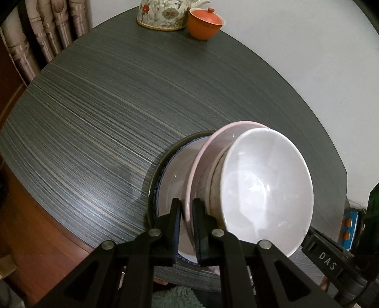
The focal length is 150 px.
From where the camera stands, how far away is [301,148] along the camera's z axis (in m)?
0.316

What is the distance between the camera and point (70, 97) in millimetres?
188

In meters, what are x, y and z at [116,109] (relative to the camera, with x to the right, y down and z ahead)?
(-0.112, -0.069, 0.208)

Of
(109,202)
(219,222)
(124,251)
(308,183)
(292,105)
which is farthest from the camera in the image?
(292,105)

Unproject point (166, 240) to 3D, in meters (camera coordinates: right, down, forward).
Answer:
(-0.012, 0.046, 0.072)

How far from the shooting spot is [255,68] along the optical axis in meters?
0.326

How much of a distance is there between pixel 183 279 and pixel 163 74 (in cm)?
34.2

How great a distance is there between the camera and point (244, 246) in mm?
67

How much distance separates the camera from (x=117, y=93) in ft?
0.702

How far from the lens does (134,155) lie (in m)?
0.204

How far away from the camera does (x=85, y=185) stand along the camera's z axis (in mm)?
174

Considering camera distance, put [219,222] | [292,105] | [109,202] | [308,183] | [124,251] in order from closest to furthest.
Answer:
1. [124,251]
2. [219,222]
3. [308,183]
4. [109,202]
5. [292,105]

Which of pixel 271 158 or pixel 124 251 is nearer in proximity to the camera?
pixel 124 251

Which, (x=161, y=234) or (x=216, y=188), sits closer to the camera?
(x=161, y=234)

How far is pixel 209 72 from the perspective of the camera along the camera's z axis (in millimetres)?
275

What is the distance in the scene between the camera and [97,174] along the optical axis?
183 millimetres

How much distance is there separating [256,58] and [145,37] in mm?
300

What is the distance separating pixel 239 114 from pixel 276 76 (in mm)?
235

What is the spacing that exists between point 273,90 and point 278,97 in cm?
2.4

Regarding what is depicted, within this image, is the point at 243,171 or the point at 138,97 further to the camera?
the point at 138,97

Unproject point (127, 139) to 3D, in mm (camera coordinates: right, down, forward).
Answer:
(-88, -22, 205)

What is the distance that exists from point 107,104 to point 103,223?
175 millimetres

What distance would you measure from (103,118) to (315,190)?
516 mm
